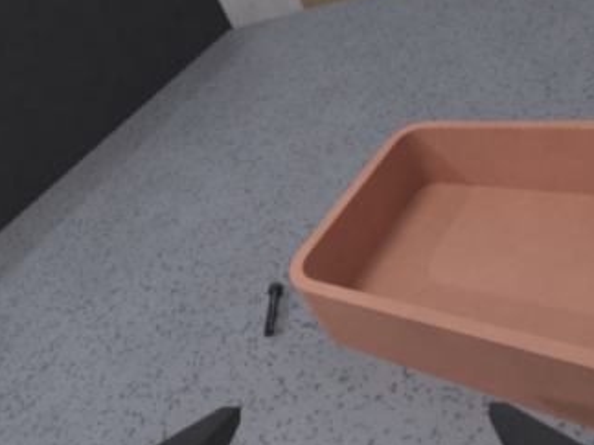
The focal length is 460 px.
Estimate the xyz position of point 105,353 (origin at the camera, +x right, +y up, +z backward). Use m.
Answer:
(-0.127, -0.092, -0.334)

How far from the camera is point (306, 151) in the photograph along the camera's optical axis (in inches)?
17.23

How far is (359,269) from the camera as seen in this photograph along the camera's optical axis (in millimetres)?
278

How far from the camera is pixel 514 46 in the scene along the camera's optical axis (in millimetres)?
426

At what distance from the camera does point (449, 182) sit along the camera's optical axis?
0.308m

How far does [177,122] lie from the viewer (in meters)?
0.642

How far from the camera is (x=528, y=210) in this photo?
10.12 inches

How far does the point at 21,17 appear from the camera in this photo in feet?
2.079

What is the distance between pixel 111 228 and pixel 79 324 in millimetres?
127

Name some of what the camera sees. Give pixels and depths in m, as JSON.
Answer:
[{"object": "bolt", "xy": [274, 296], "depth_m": 0.292}]

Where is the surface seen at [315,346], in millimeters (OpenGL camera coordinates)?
(12, -71, -255)

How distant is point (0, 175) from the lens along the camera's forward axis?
1.969ft
